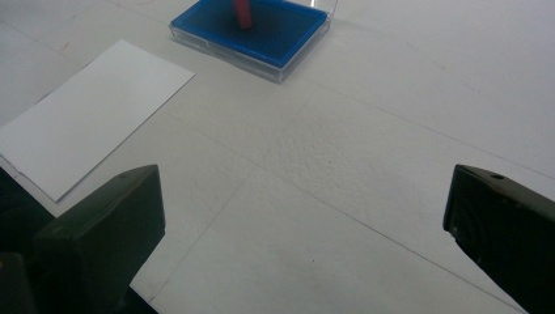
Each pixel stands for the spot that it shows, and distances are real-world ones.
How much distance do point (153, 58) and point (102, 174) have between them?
0.425 ft

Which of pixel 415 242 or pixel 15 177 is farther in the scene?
pixel 15 177

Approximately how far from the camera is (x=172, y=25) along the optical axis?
0.280 meters

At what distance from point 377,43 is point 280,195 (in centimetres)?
17.8

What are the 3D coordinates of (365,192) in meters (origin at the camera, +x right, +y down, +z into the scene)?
(0.059, 0.024, 0.188)

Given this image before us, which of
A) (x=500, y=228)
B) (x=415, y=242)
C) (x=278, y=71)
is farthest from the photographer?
(x=278, y=71)

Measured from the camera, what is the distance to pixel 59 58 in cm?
29.2

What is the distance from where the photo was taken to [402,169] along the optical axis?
0.643 ft

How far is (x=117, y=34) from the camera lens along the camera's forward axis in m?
0.306

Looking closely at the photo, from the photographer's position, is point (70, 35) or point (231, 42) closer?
point (231, 42)

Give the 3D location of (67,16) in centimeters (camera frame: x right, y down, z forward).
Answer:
(-24.7, -16.6, 33.3)

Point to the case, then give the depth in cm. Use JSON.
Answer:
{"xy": [275, 32], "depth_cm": 26.2}

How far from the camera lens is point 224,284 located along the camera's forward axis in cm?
16.4

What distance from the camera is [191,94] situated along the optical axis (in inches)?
9.78

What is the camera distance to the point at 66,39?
1.011 ft

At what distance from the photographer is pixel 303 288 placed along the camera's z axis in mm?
161

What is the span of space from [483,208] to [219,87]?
0.715ft

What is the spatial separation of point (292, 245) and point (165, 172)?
10.7 centimetres

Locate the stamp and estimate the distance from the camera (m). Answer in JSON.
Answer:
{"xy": [241, 15], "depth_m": 0.258}
